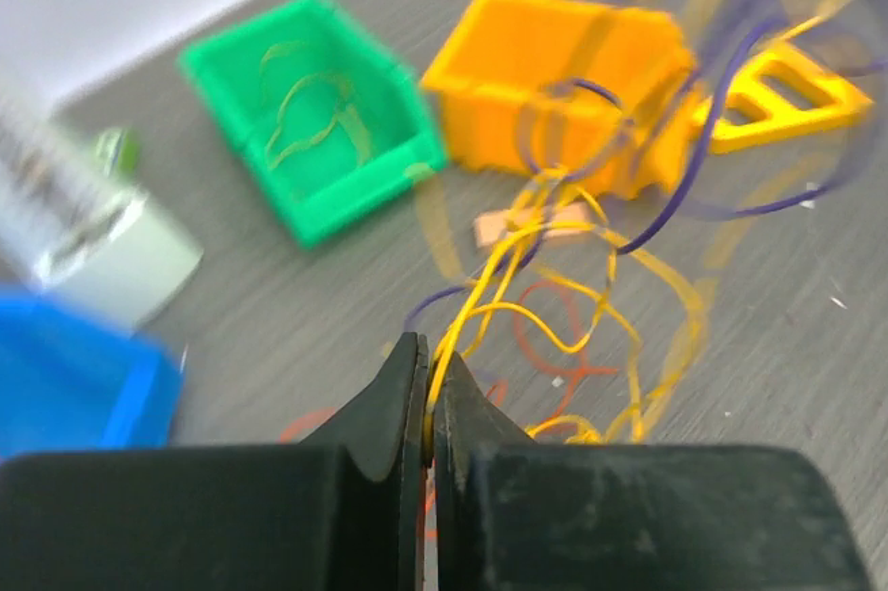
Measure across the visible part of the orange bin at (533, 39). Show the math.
True size ≈ 19.1 cm
Opposite edges: (429, 70), (691, 114)
Size in the image = sqrt((691 - 429)^2 + (114 - 70)^2) = 266 px
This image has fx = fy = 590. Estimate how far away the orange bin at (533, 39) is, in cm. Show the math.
Distance from the camera = focal length * true size / size in the image = 590 * 19.1 / 266 = 42.4 cm
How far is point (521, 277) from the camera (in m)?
0.39
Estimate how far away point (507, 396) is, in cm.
35.1
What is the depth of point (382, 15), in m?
0.58
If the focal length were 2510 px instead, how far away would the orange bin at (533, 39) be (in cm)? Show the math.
Distance from the camera = focal length * true size / size in the image = 2510 * 19.1 / 266 = 180.2 cm
